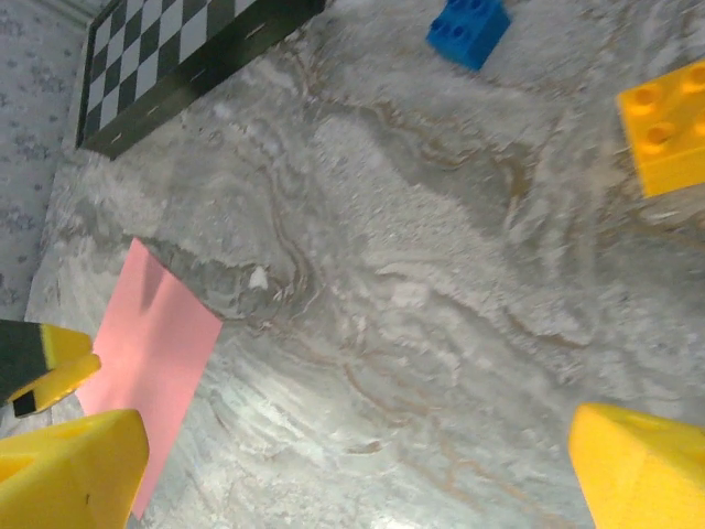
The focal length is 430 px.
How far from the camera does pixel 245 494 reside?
0.30 meters

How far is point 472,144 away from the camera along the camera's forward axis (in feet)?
0.79

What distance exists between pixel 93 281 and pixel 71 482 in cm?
52.0

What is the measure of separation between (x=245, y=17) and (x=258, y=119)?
0.08 meters

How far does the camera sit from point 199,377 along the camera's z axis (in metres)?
0.35

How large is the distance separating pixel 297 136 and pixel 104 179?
35.4 centimetres

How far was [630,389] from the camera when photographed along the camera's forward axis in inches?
6.94

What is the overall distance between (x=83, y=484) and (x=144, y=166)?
0.47m

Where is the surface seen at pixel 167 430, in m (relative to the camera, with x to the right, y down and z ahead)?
(-0.161, 0.143, 0.369)

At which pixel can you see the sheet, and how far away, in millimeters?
(153,343), 407 millimeters

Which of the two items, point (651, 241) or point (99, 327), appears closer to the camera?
point (651, 241)

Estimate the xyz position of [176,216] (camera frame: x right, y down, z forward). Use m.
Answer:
(-0.174, -0.048, 0.422)

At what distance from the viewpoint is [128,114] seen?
0.45 m

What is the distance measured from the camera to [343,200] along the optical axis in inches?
11.47

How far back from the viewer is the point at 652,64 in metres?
0.19

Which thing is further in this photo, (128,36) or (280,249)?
(128,36)

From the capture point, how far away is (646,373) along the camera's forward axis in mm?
174

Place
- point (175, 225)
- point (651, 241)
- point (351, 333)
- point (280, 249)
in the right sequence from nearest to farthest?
point (651, 241) → point (351, 333) → point (280, 249) → point (175, 225)
